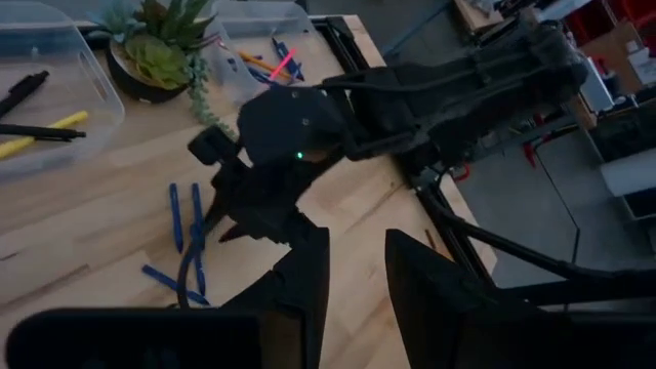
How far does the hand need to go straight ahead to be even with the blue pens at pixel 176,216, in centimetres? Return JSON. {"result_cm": 27.3}
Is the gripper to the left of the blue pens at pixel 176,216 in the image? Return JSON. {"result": false}
